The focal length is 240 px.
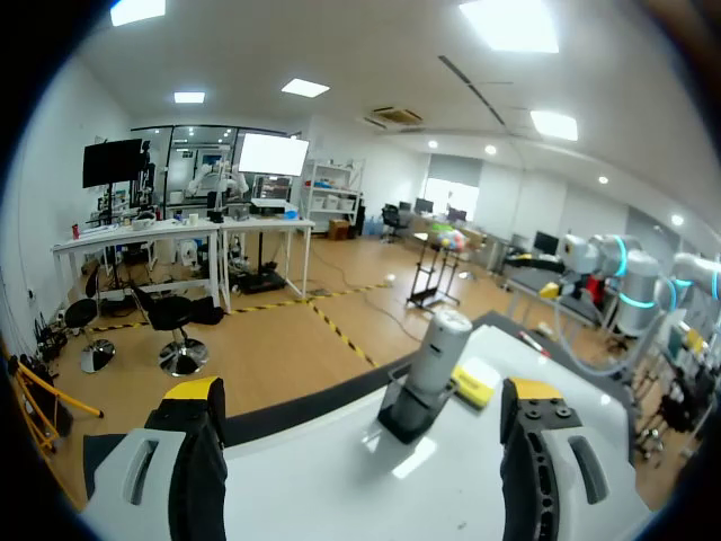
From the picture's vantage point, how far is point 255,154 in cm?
169.6

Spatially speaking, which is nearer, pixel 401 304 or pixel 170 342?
pixel 170 342

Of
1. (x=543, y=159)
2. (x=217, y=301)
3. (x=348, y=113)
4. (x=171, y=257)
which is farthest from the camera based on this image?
(x=348, y=113)

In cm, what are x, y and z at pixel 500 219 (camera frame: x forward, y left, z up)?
(430.1, -279.6, 124.5)

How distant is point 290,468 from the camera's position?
0.216m

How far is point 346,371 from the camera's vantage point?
57.74 inches

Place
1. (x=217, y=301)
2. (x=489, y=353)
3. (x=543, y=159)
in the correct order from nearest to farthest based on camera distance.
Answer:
(x=489, y=353)
(x=217, y=301)
(x=543, y=159)

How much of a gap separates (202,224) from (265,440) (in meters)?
1.626

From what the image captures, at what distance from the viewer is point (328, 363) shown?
4.921ft

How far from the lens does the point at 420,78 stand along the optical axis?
2.021 metres

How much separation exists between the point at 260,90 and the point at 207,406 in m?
4.408

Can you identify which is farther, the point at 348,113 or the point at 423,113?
the point at 348,113

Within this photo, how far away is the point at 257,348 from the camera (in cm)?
146.2

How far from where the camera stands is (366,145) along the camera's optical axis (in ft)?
15.573

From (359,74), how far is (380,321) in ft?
9.695

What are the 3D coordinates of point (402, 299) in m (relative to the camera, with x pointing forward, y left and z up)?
(2.666, -0.411, -0.228)

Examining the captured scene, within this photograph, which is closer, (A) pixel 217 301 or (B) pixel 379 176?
(A) pixel 217 301

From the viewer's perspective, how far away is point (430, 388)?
254mm

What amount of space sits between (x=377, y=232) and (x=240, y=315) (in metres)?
4.424

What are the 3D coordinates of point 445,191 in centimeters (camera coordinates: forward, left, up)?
(528.3, -191.6, 212.8)

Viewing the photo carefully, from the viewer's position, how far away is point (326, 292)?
2.477m

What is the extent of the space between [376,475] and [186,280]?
8.682ft

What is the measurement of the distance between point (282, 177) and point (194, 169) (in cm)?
379.2
